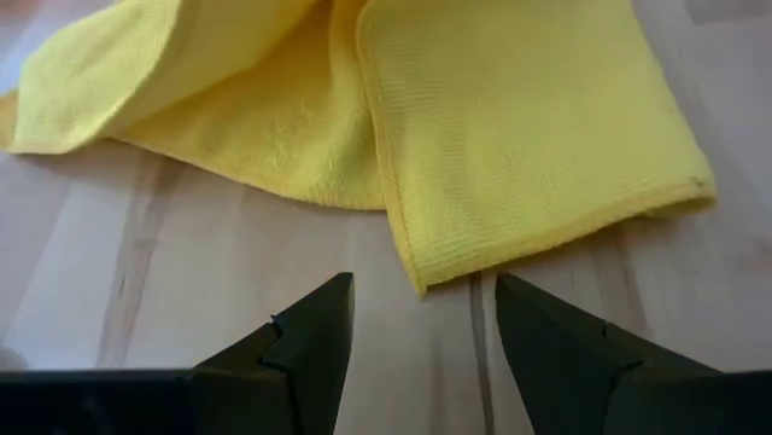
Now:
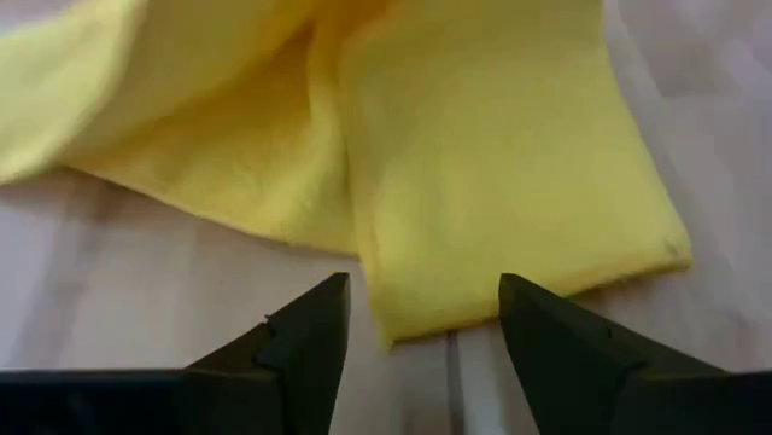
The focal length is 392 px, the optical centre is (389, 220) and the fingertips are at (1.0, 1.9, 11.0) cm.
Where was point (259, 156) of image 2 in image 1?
[288, 123]
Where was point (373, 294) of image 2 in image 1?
[402, 246]
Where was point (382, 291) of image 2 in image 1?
[411, 243]
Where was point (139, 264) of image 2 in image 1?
[196, 225]
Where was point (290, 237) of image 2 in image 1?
[322, 199]
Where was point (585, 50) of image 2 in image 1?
out of view
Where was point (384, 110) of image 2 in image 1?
[405, 72]
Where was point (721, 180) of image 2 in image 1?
[755, 108]
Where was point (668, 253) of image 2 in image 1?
[693, 186]
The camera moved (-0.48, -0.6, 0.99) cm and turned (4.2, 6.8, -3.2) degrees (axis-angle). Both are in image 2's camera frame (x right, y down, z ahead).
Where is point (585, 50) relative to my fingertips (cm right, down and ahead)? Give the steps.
Same point in image 1: out of view, so can't triangulate
Estimated depth ≈ 15.0 cm
Right of the camera = (x - centre x) · depth / focal length = (585 - 389) · 15.0 / 392 = 7.5 cm
Down from the camera = (y - centre y) · depth / focal length = (50 - 220) · 15.0 / 392 = -6.5 cm
Offset = (right, down, depth) - fingertips = (7.5, -6.5, 15.0) - (1.0, 1.9, 11.0) = (6.5, -8.4, 4.0) cm
Is that point where the fingertips would close? no
